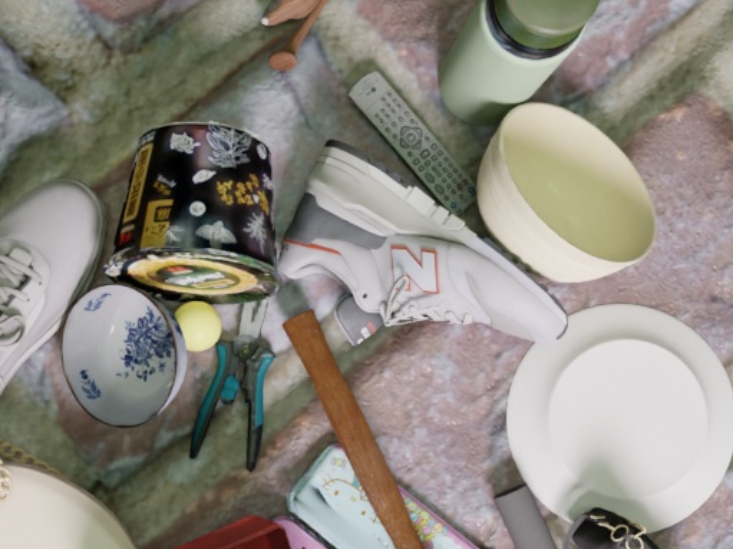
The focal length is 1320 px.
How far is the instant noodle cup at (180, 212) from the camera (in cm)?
101.2
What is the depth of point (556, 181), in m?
0.99
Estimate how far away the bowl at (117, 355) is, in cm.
103.0
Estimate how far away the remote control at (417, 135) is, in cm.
107.2
